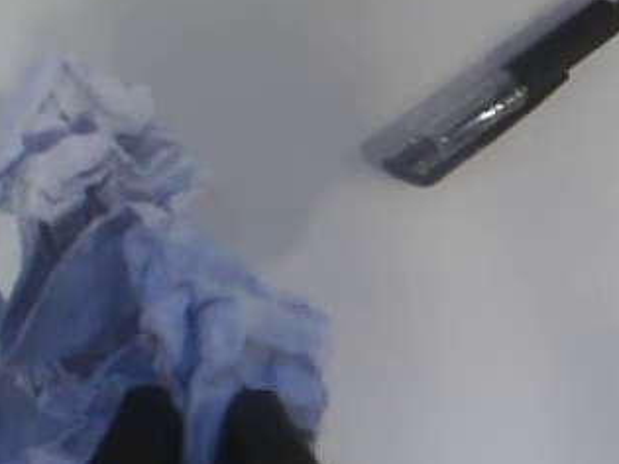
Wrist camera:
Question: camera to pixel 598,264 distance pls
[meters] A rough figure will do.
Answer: 0.25

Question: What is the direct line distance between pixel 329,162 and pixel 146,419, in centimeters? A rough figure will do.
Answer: 13

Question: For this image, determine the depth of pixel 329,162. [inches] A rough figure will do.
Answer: 9

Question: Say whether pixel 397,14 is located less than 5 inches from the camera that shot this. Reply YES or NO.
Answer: NO

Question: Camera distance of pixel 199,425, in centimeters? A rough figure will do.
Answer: 11

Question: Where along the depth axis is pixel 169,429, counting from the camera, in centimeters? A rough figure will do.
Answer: 11

